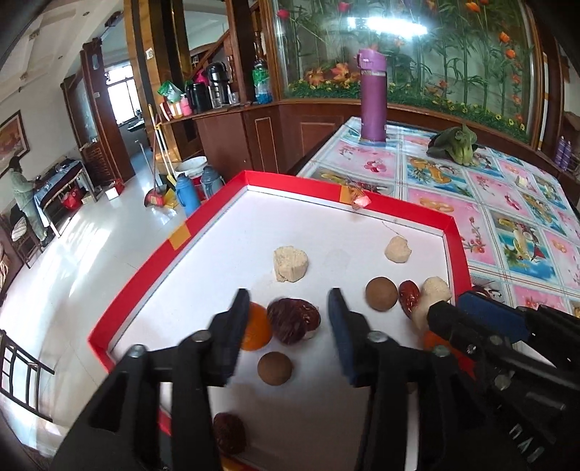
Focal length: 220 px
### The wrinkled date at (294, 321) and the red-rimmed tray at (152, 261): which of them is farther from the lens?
The farther one is the red-rimmed tray.

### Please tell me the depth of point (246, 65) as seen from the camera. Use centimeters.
Somewhere near 112.9 cm.

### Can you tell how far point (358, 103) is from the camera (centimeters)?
Maybe 103.2 cm.

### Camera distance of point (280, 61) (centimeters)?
About 107.5 cm from the camera.

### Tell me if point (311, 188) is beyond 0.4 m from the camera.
no

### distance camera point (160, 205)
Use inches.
It's about 72.4 in away.

